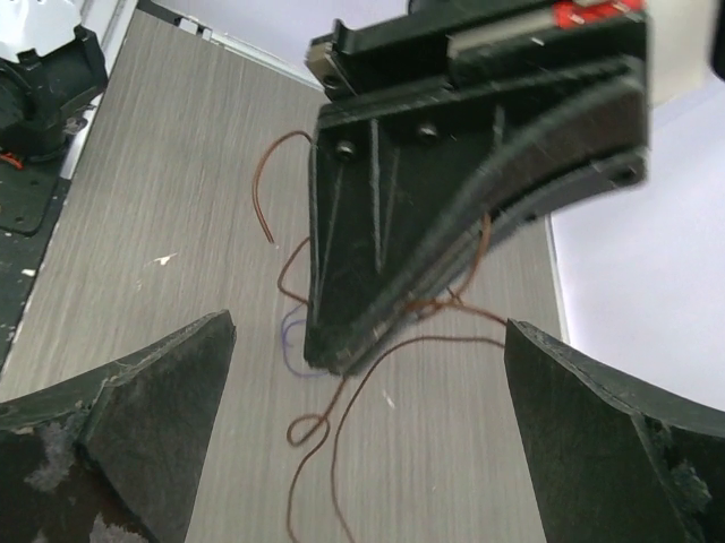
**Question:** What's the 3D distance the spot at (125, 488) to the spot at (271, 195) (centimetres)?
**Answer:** 53.5 cm

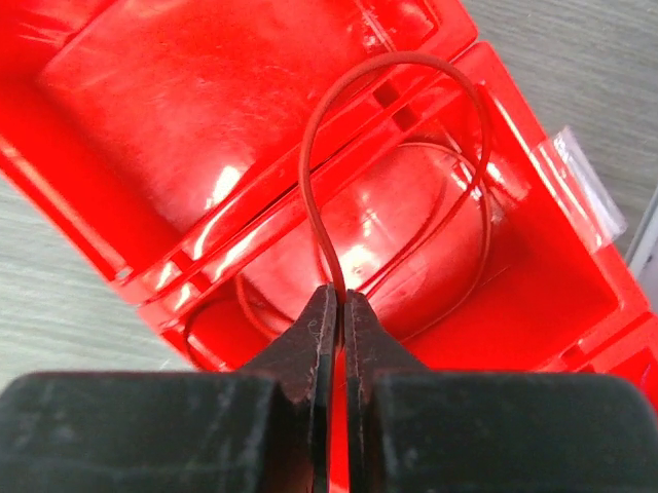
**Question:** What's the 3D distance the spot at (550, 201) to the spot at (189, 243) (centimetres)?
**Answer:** 12.7 cm

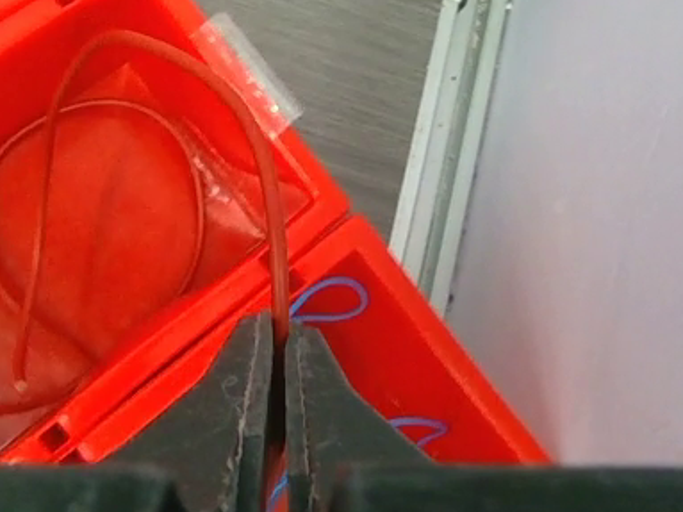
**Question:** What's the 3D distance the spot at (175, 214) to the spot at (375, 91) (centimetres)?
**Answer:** 11.3 cm

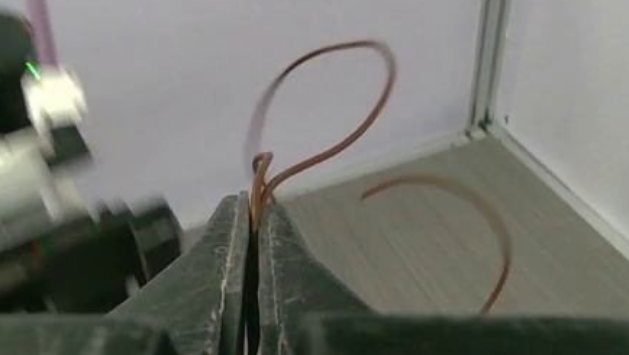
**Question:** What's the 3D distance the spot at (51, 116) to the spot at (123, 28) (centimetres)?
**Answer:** 53.4 cm

